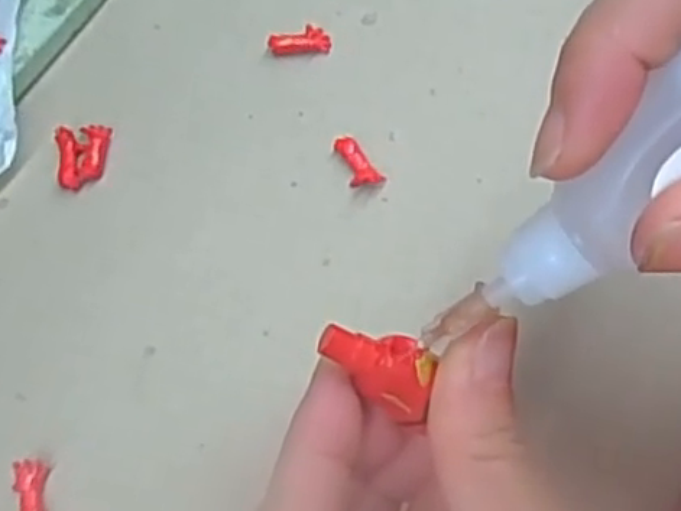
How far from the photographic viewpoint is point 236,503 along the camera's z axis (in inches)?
11.48

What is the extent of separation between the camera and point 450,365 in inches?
7.30

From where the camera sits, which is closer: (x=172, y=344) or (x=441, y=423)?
(x=441, y=423)

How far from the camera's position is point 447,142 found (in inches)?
13.01

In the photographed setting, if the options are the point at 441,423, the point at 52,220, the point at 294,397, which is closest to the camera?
the point at 441,423

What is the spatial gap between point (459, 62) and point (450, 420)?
0.632 feet

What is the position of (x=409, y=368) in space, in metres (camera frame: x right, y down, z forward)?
(0.014, 0.023, 0.191)

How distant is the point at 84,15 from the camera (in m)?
0.357

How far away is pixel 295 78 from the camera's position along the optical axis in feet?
1.136

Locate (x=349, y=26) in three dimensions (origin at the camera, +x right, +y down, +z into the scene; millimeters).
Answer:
(3, -88, 354)

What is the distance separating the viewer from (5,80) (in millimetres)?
341

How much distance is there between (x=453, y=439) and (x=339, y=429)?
2.5 centimetres

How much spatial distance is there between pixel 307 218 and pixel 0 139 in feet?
0.371

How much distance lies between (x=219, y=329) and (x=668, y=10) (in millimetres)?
205

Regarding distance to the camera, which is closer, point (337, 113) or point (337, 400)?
point (337, 400)

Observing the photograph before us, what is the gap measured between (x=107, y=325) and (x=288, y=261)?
0.063 m

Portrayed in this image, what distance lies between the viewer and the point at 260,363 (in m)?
0.308

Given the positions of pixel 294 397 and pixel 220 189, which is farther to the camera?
pixel 220 189

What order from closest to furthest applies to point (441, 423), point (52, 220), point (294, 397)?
1. point (441, 423)
2. point (294, 397)
3. point (52, 220)

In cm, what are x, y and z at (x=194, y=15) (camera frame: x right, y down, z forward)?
(-5.7, -9.3, 35.9)

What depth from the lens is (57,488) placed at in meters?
0.298

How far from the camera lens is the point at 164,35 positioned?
35.7 cm
